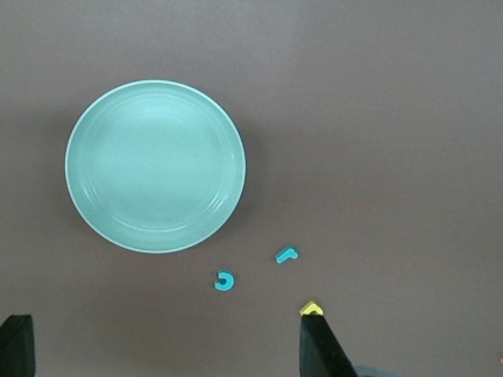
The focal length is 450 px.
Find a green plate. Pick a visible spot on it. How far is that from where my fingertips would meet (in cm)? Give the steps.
Where the fingertips would meet: at (168, 324), depth ~ 16.4 cm
Green plate: at (155, 154), depth ~ 51.6 cm
Ahead = object depth - fingertip depth = 51.6 - 16.4 = 35.2 cm
Right of the fingertips ~ -3.7 cm
Down from the fingertips ~ -6.2 cm
Distance = sqrt(ahead**2 + right**2 + down**2) = sqrt(35.2**2 + (-3.7)**2 + (-6.2)**2) = 35.9 cm
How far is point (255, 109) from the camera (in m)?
0.514
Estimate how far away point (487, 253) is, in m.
0.569
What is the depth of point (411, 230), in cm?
55.7
